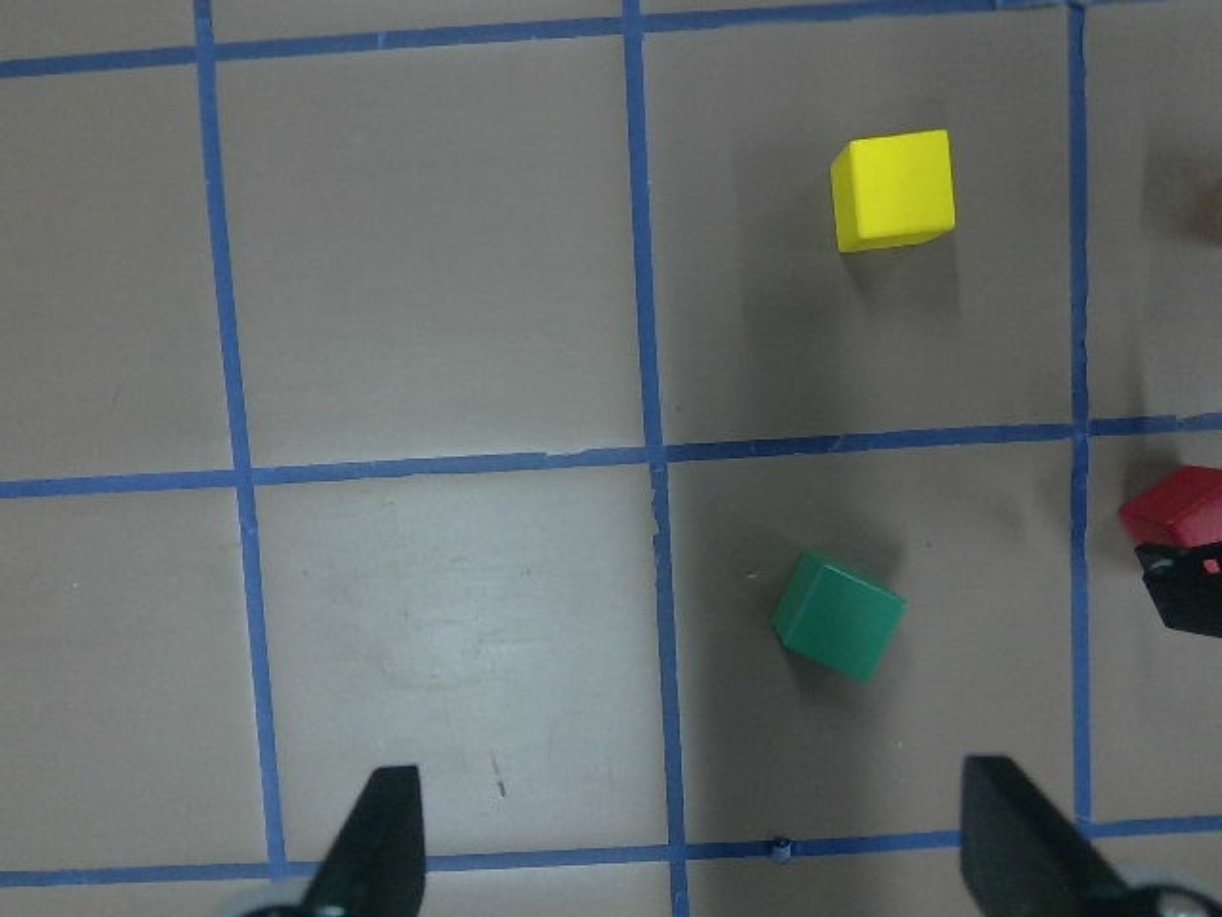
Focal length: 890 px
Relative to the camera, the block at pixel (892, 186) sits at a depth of 44.3 centimetres.
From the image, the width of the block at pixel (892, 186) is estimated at 5.9 centimetres.
